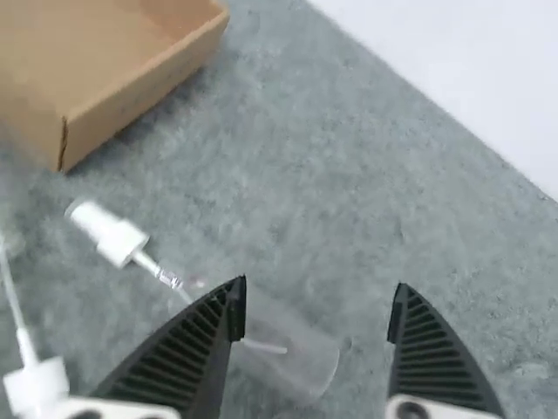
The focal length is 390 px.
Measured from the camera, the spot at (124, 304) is 22 cm away.
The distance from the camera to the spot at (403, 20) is 41 cm.
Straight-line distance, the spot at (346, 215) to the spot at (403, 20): 23 cm.
